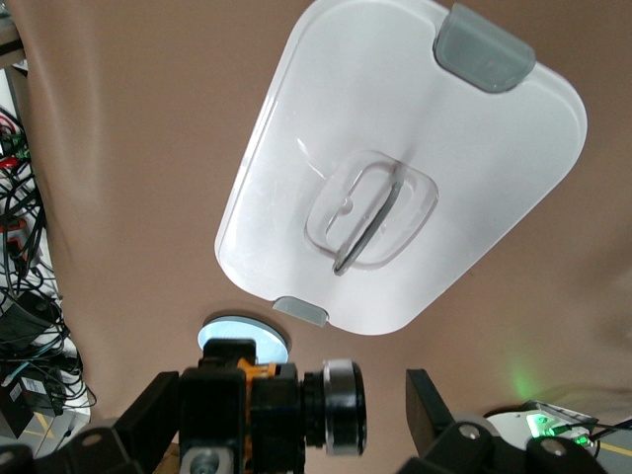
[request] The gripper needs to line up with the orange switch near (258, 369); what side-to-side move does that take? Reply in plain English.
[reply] It's 1.5 cm left.
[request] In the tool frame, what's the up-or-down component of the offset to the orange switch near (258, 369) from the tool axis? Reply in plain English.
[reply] It's 0.3 cm up.
